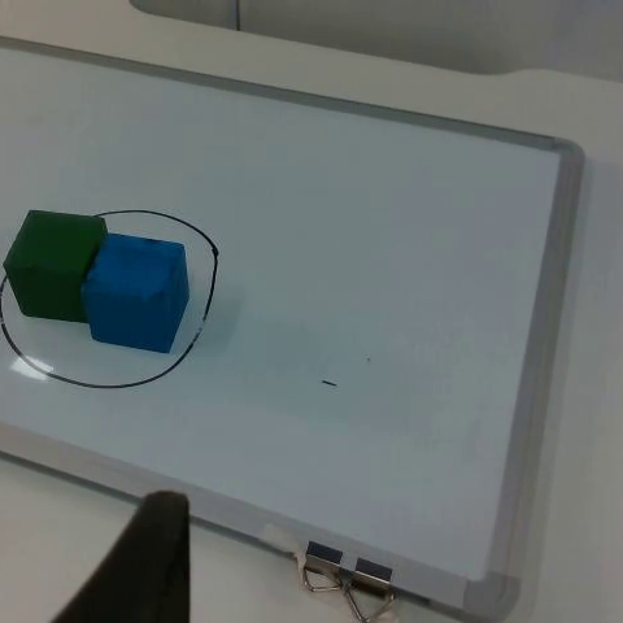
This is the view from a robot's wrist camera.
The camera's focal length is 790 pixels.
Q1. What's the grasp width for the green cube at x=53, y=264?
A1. Just about 5.2 centimetres.

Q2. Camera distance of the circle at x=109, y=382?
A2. Depth: 47.4 centimetres.

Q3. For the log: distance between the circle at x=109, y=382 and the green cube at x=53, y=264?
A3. roughly 7.8 centimetres

